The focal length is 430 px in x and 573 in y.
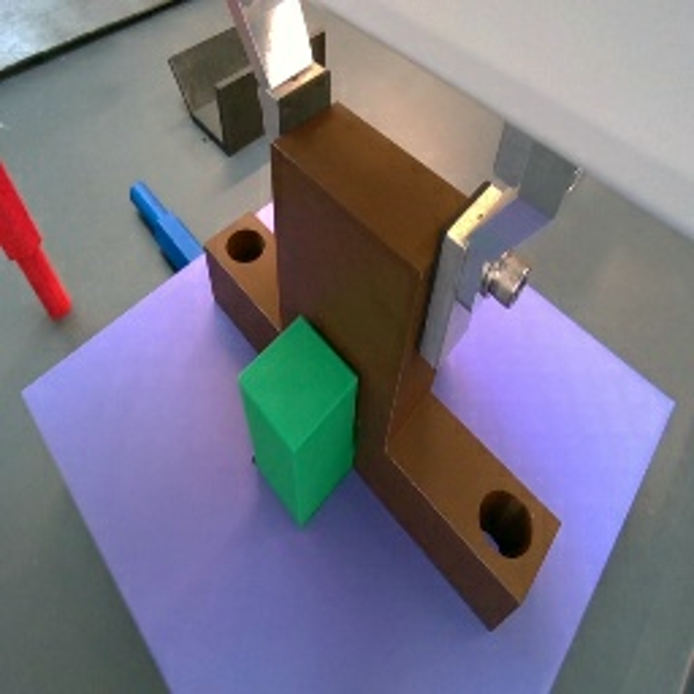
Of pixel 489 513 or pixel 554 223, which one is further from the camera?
pixel 554 223

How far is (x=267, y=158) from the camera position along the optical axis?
1.248 feet

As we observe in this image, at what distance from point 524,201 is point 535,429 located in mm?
133

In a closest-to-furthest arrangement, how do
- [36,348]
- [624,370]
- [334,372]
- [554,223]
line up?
[334,372]
[624,370]
[36,348]
[554,223]

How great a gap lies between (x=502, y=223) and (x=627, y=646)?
0.203m

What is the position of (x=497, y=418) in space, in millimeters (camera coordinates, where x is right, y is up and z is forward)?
(77, -25, 206)

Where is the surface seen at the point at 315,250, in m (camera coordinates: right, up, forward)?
(-0.008, 0.026, 0.147)

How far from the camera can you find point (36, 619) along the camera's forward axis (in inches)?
8.15

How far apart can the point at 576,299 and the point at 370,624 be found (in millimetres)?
249

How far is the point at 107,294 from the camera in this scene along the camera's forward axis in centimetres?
30.3

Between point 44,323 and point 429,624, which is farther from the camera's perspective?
point 44,323

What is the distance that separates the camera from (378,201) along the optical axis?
0.421 ft

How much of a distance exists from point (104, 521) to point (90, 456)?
26 mm

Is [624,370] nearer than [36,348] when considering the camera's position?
Yes

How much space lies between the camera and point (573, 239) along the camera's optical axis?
34.5 centimetres

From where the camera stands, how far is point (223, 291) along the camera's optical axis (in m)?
0.226

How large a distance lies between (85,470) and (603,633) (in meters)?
0.256

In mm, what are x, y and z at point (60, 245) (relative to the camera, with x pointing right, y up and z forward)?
(-214, 61, 324)

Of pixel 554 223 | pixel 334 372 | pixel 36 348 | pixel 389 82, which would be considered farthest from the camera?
pixel 389 82

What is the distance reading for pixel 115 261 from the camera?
0.318 m

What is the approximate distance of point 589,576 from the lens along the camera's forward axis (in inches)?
6.84

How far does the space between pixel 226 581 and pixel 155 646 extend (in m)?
0.029

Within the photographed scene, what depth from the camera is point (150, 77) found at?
0.438m
